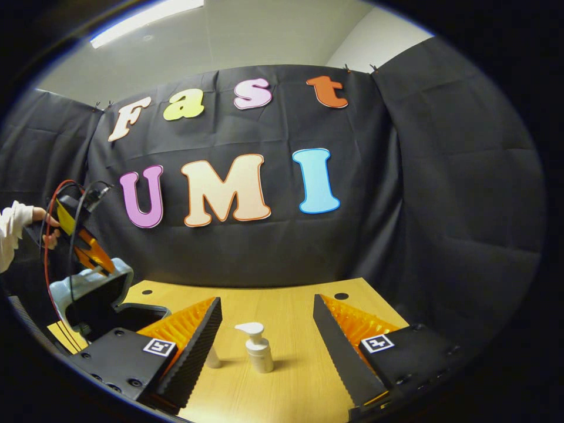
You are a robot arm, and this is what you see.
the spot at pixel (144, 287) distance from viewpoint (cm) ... 69.3
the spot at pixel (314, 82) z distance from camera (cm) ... 85.8
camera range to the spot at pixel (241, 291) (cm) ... 75.5
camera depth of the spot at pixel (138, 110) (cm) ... 76.4
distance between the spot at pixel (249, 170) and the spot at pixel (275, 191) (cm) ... 15.3
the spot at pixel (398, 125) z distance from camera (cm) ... 80.0
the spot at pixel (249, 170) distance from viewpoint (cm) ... 77.8
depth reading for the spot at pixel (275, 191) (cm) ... 77.7
